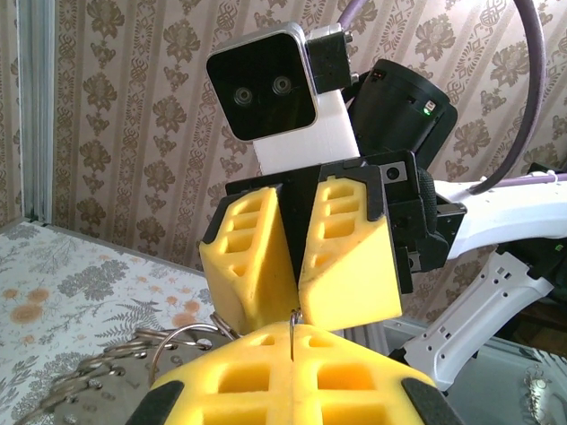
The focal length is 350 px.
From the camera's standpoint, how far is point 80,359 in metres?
0.500

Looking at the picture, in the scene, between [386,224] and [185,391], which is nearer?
[185,391]

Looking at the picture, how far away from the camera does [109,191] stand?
76.8cm

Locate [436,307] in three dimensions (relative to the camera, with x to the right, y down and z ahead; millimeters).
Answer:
(359, 224, 813)

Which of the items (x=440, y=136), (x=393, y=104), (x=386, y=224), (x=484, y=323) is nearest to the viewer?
(x=386, y=224)

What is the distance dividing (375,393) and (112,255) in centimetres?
75.1

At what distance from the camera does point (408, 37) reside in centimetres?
59.4

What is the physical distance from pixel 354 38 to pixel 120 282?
613 millimetres

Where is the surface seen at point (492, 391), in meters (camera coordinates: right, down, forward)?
(0.419, 0.358, 0.689)

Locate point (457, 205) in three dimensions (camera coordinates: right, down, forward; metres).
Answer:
(0.149, -0.006, 0.298)

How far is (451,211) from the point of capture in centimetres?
28.2

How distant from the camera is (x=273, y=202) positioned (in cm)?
14.2

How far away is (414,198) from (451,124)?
10.9 centimetres

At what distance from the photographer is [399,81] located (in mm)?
214

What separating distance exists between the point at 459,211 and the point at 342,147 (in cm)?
16.6

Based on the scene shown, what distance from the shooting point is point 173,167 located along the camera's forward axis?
28.71 inches

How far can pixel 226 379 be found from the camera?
0.071m

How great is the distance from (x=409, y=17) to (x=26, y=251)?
0.806 meters

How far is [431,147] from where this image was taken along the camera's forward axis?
24.6 centimetres

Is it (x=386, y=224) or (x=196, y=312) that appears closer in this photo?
(x=386, y=224)

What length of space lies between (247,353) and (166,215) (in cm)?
74.8

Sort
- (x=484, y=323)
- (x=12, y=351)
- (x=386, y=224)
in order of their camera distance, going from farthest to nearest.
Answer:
(x=12, y=351) → (x=484, y=323) → (x=386, y=224)

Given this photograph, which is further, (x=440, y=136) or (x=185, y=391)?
(x=440, y=136)
